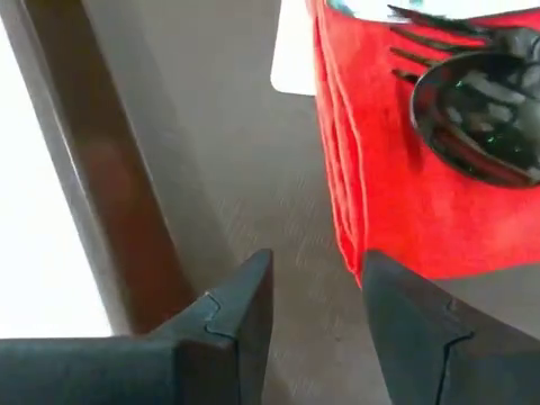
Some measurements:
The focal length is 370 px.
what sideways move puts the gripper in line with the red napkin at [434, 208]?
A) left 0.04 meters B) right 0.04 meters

B

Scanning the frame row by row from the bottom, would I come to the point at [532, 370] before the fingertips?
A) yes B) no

A

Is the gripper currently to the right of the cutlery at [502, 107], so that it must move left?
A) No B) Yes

A

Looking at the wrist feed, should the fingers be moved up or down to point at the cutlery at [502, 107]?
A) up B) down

A

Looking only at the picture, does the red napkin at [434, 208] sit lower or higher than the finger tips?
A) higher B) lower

A

